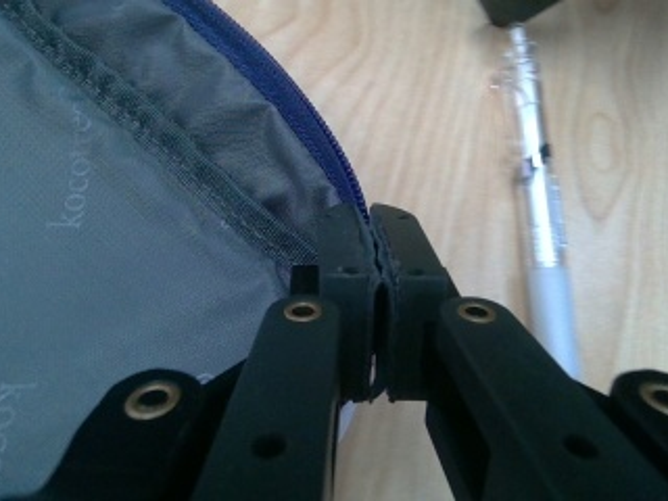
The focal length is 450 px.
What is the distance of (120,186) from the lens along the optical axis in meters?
0.13

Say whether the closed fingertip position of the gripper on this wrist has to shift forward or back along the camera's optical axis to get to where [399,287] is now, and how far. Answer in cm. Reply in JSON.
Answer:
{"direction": "back", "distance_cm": 3.1}

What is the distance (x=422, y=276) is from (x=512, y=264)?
0.231ft

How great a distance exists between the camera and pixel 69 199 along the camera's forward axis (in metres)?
0.12

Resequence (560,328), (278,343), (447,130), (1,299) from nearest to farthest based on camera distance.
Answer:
(278,343)
(1,299)
(560,328)
(447,130)

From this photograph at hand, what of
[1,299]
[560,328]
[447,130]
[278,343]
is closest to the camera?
[278,343]

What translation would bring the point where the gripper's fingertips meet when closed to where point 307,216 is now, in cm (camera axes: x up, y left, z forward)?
(1.2, 1.7, 1.6)

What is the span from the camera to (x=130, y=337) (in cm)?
11.1

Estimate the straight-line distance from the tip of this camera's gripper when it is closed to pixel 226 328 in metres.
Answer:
0.04

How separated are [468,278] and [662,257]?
6.7 cm

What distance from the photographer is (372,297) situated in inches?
3.29

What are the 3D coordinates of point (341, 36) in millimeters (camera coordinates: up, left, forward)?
(78, -3, 164)

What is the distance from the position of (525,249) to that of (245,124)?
3.73 inches

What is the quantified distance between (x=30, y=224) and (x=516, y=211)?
0.14 m

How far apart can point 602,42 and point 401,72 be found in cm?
8.4

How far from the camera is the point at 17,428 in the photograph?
101mm

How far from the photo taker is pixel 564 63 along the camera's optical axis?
0.557 ft

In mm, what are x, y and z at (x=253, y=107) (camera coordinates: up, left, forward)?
(44, 24, 138)

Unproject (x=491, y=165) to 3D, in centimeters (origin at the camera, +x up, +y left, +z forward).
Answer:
(2.8, -5.3, 15.2)

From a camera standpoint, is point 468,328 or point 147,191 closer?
point 468,328

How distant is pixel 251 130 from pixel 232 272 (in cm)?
4.5

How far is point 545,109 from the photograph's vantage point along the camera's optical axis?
16.1cm

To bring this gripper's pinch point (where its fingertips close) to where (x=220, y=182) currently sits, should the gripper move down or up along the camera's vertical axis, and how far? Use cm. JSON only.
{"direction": "up", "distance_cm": 2.2}

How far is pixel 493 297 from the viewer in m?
0.14

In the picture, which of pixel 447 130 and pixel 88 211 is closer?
pixel 88 211

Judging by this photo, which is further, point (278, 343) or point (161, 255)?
point (161, 255)

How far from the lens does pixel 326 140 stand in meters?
0.13
